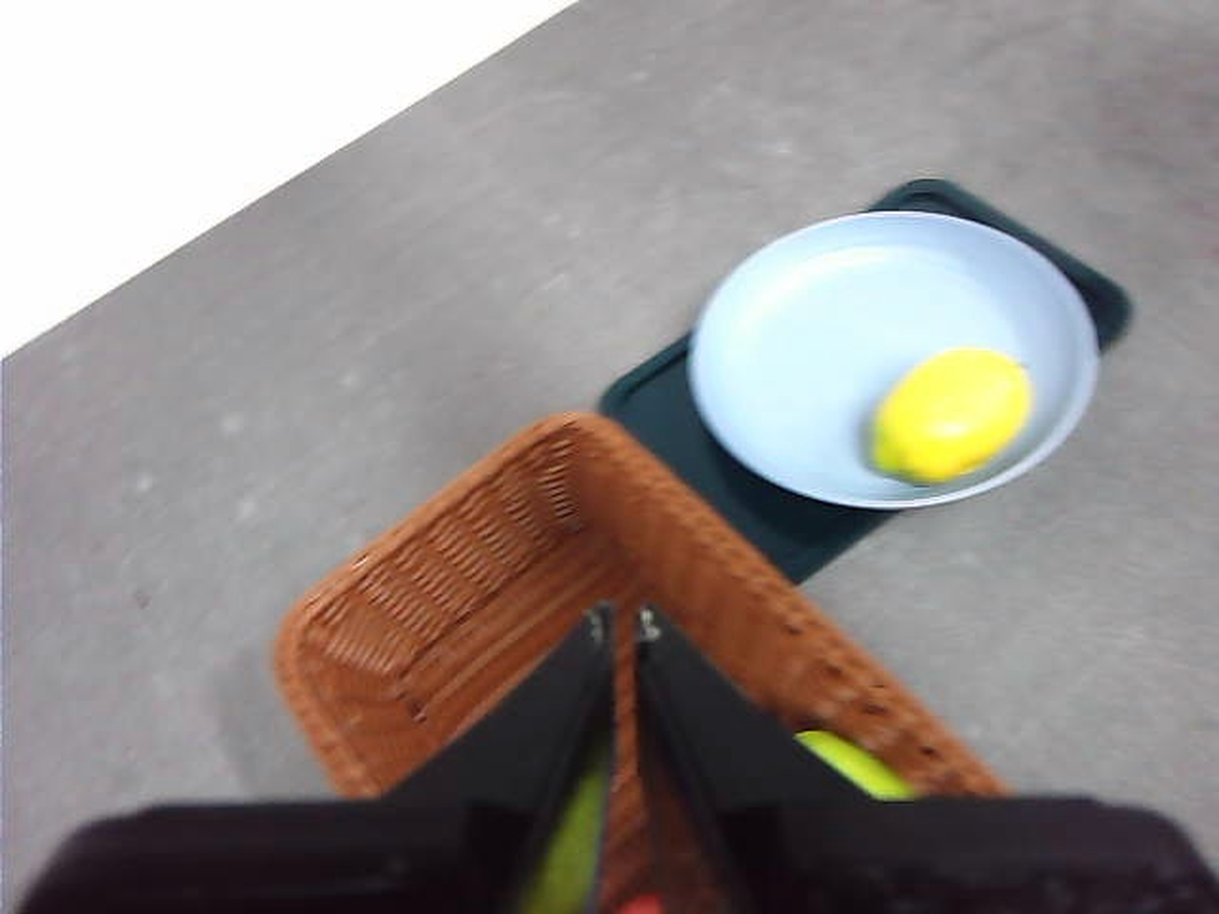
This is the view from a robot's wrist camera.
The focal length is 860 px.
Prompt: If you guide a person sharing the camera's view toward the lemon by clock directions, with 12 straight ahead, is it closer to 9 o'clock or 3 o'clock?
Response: 3 o'clock

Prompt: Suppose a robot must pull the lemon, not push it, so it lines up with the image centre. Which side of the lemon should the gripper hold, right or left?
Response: left

